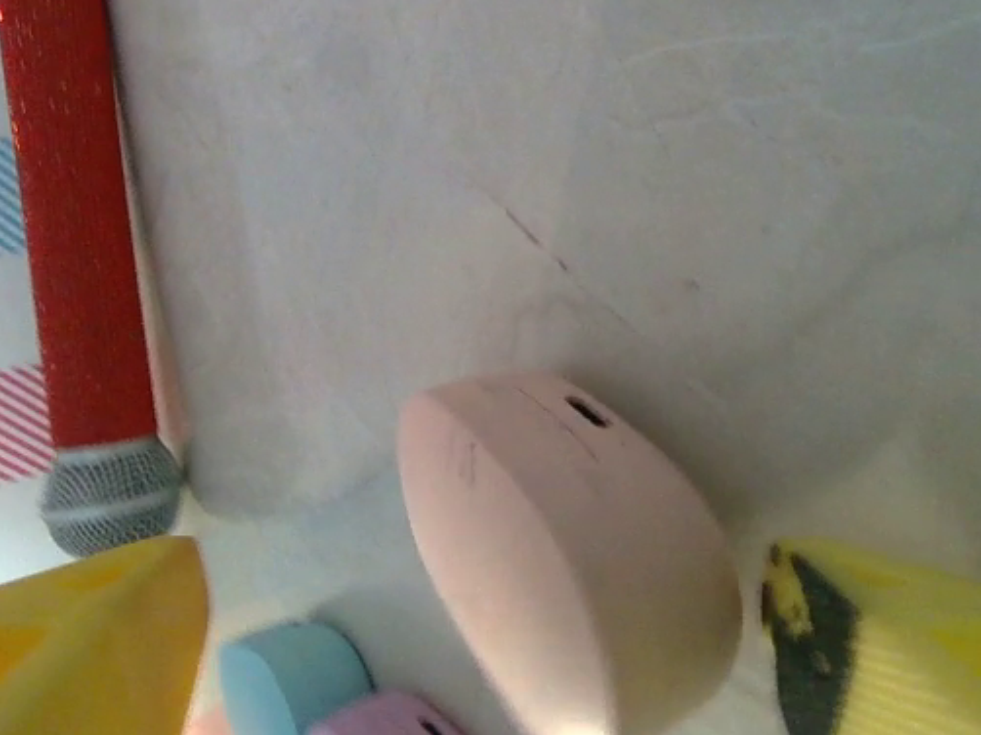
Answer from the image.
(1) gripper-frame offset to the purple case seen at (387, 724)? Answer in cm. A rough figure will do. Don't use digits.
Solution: left by two centimetres, down by nine centimetres, forward by four centimetres
